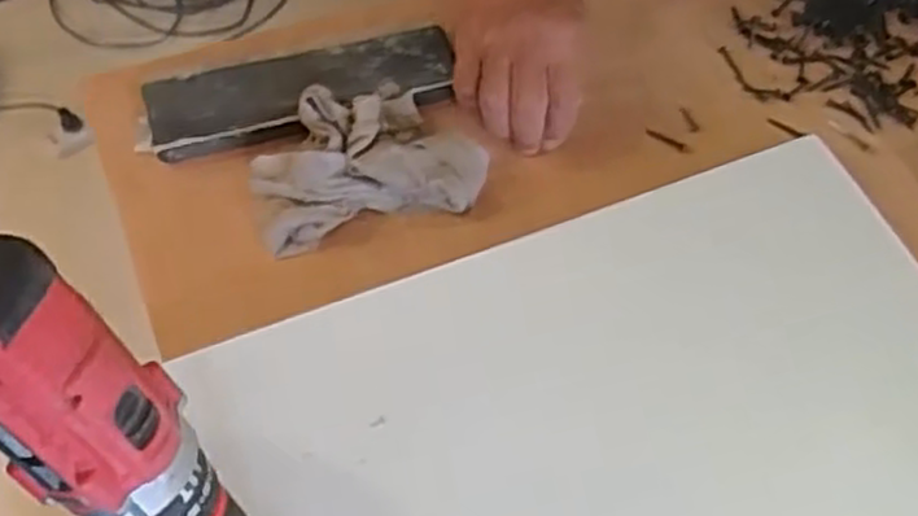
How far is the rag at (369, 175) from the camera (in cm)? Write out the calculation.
Edges: (249, 169), (488, 169)
Actual span ≈ 15.7 cm
Span in the image = 488 - 249 = 239 px
Focal length ≈ 920 px
Distance = focal length * actual span / span in the image = 920 * 15.7 / 239 = 60.4 cm
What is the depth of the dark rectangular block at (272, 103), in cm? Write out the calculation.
Edges: (145, 125), (453, 60)
Actual span ≈ 22.2 cm
Span in the image = sqrt((453 - 145)^2 + (125 - 60)^2) = 315 px
Distance = focal length * actual span / span in the image = 920 * 22.2 / 315 = 64.8 cm
